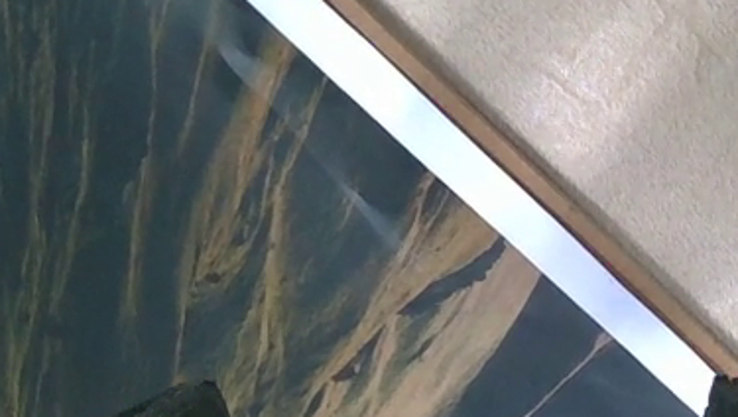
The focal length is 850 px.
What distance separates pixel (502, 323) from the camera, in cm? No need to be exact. Along the camera's viewing axis, pixel (502, 323) is 20cm out.
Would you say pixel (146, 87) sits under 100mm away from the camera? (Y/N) N
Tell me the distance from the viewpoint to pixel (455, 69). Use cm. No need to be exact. Pixel (455, 69) lies at roughly 19cm from the camera.
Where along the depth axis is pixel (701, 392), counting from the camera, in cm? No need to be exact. Measured from the camera, pixel (701, 392) is 19cm away.
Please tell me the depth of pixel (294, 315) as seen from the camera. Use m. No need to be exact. From the viewpoint of this photo, pixel (294, 315) is 0.23m away.
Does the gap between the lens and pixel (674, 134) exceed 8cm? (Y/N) Y
